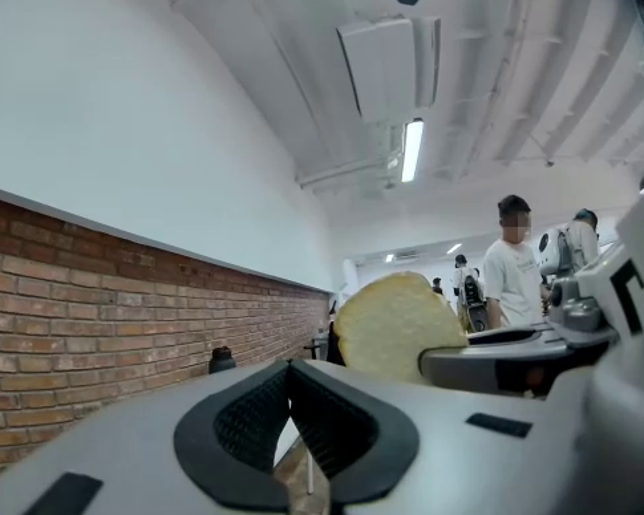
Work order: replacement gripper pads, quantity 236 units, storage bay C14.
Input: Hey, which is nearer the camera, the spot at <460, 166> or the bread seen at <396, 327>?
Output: The bread seen at <396, 327>
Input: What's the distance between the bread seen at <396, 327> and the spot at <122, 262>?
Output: Approx. 90 cm
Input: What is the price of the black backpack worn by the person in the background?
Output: The price of the backpack cannot be determined from the photo.
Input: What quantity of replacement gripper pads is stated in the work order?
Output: The work order states a quantity of 236 units.
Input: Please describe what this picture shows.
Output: The picture shows a wrist or gripper camera's view of a room with a brick and white wall, dark gripper fingers in the foreground, a pale yellow, bread-like slice held by another gripper, and several people in the background.
